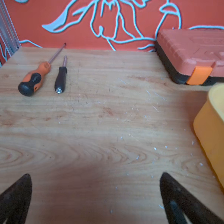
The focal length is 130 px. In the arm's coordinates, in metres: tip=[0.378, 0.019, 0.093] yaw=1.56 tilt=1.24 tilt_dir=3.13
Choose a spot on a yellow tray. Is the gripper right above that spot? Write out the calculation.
Yellow tray: at (223, 155)
Going straight down, the gripper lands at: (94, 201)
Offset right in the picture ≈ 0.154 m
Offset up in the picture ≈ 0.037 m
Picture right, in the arm's axes = (cos(yaw), sin(yaw)) = (cos(1.56), sin(1.56)) = (0.011, 1.000)
Picture up, in the arm's axes = (-sin(yaw), cos(yaw)) = (-1.000, 0.011)
Move = offset right × picture right + offset up × picture up = 0.154 × (0.011, 1.000) + 0.037 × (-1.000, 0.011) = (-0.035, 0.154) m
New position = tip + move = (0.378, 0.019) + (-0.035, 0.154) = (0.343, 0.173) m
Distance to move = √((-0.035)² + 0.154²) = 0.158 m
Lined up (within 0.02 m)? 0.158 ≥ 0.02, so no
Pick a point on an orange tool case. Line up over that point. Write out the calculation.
Orange tool case: at (214, 54)
Going straight down, the gripper lands at: (94, 201)
Offset right in the picture ≈ 0.262 m
Offset up in the picture ≈ 0.241 m
Picture right, in the arm's axes = (cos(yaw), sin(yaw)) = (cos(1.56), sin(1.56)) = (0.011, 1.000)
Picture up, in the arm's axes = (-sin(yaw), cos(yaw)) = (-1.000, 0.011)
Move = offset right × picture right + offset up × picture up = 0.262 × (0.011, 1.000) + 0.241 × (-1.000, 0.011) = (-0.238, 0.265) m
New position = tip + move = (0.378, 0.019) + (-0.238, 0.265) = (0.140, 0.284) m
Distance to move = √((-0.238)² + 0.265²) = 0.356 m
Lined up before moving (within 0.02 m)? 0.356 ≥ 0.02, so no
